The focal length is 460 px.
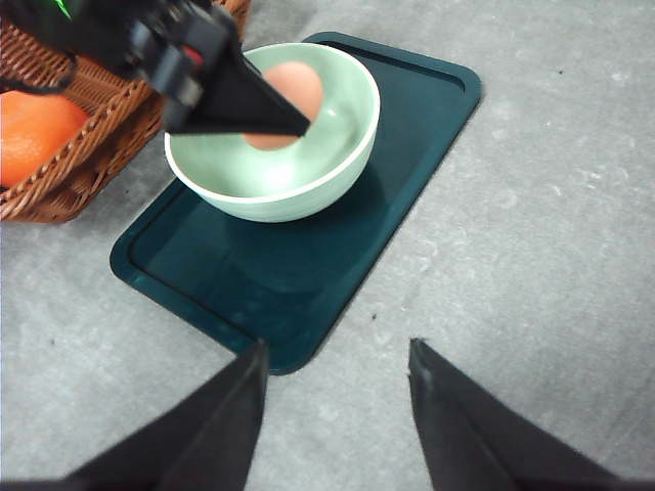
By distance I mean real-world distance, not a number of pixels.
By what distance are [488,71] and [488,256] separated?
164mm

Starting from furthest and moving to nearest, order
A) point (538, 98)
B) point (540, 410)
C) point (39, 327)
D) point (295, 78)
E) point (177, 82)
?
point (538, 98)
point (39, 327)
point (295, 78)
point (540, 410)
point (177, 82)

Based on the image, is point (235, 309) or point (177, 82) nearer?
point (177, 82)

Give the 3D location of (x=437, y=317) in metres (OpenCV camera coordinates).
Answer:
(0.058, 0.042, 0.267)

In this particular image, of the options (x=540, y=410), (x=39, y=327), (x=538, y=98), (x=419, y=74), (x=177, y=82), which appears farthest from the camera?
(x=419, y=74)

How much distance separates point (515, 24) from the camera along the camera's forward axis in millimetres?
384

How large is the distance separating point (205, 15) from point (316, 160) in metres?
0.133

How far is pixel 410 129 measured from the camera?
337 mm

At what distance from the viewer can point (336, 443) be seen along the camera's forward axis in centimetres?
24.1

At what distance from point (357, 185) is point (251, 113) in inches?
3.85

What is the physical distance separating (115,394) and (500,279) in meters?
0.236

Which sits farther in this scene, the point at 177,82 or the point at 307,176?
the point at 307,176

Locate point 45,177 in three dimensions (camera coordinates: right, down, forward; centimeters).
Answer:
(-17.5, -4.0, 28.0)

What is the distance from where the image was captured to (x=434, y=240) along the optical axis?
0.960ft

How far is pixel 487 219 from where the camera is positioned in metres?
0.295

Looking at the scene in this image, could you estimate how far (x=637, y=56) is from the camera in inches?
13.62

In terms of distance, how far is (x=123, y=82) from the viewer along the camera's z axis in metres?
0.406

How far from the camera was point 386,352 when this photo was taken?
0.261 metres

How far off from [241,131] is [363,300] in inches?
4.74

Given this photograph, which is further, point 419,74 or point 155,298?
point 419,74

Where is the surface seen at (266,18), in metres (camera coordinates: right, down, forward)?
(-0.065, -0.211, 0.436)

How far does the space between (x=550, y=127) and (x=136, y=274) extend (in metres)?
0.298

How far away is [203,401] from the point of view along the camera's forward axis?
0.298 ft
